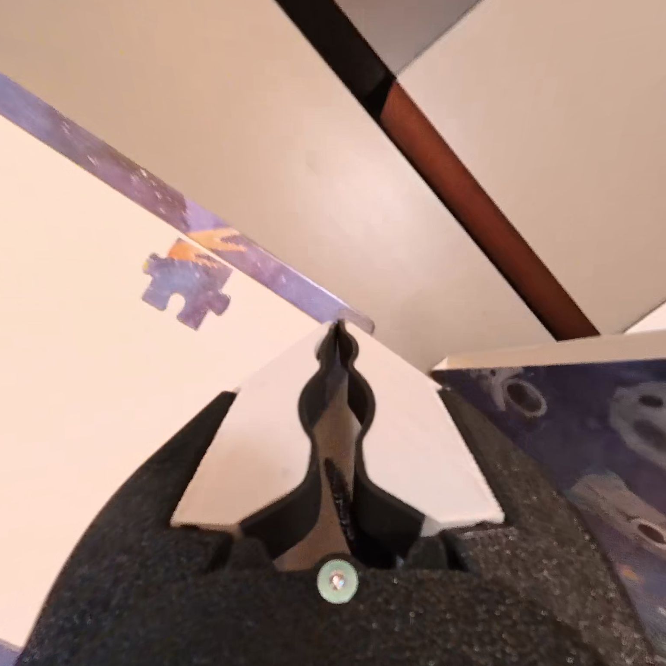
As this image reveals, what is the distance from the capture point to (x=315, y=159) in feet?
0.535

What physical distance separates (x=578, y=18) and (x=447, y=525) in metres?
0.241

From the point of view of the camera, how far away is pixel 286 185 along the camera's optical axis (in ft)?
0.529

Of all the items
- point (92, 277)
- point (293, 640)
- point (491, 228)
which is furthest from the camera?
point (491, 228)

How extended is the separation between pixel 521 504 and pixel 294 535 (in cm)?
4.6

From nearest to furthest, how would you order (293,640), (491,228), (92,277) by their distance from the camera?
1. (293,640)
2. (92,277)
3. (491,228)

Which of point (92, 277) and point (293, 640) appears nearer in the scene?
point (293, 640)

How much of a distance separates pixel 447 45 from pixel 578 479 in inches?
7.67

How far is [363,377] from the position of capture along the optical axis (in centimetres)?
9.9

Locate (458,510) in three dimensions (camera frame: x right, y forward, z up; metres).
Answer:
(0.024, 0.062, -0.034)

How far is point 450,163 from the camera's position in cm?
17.3

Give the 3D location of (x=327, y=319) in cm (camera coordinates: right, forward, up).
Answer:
(-0.2, 16.1, 0.5)

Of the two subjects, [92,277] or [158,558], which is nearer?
[158,558]

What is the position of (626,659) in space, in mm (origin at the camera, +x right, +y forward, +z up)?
(40, 42, -44)

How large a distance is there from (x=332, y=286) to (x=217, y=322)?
5.4cm

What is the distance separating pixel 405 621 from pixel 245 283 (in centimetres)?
13.8

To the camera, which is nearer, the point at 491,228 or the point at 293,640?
the point at 293,640

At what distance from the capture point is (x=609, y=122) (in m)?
0.178

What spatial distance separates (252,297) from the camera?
0.158 meters

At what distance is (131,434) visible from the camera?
15.0 cm

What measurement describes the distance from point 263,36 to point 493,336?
0.169 m

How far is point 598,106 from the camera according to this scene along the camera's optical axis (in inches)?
7.00

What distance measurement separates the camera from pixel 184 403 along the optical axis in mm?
153
